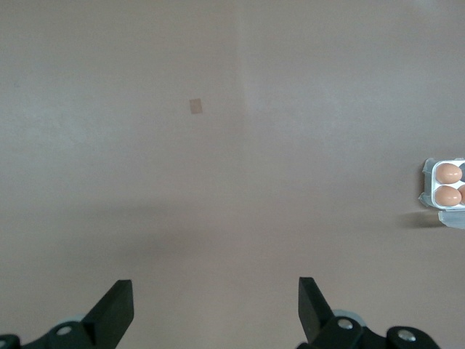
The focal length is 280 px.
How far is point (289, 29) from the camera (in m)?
0.56
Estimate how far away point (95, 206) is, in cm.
60.0
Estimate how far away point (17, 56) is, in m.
0.57
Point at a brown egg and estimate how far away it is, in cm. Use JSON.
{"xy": [447, 174], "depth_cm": 54.5}
